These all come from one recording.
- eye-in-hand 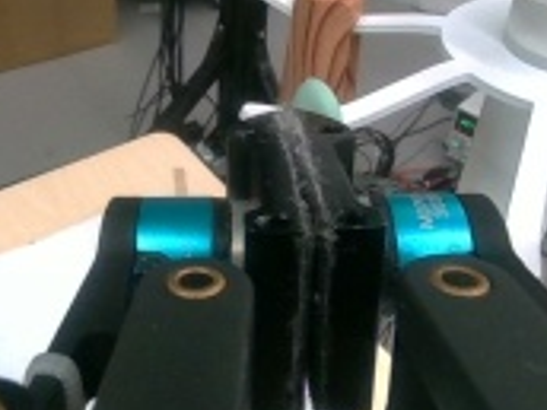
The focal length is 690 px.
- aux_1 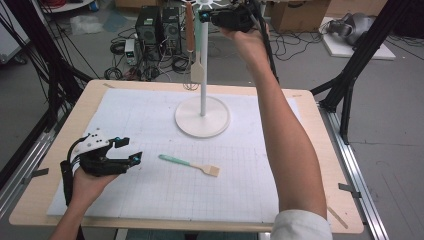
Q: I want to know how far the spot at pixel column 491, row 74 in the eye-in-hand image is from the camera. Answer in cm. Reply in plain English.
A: I'd say 11.3cm.
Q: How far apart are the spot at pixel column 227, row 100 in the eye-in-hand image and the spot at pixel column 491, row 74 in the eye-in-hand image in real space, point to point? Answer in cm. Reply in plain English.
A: It's about 147.2cm.
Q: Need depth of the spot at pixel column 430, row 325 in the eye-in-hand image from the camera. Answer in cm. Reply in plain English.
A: It's roughly 6.7cm from the lens.
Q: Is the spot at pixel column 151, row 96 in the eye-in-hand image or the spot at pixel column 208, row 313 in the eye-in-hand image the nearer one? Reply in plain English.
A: The nearer one is the spot at pixel column 208, row 313 in the eye-in-hand image.
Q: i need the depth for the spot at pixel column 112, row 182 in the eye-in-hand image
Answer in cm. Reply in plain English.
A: 71.6cm.
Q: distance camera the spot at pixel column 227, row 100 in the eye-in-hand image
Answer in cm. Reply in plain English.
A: Its depth is about 156.2cm.
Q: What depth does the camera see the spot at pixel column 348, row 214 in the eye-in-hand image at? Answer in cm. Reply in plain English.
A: Roughly 8.3cm from the viewpoint.
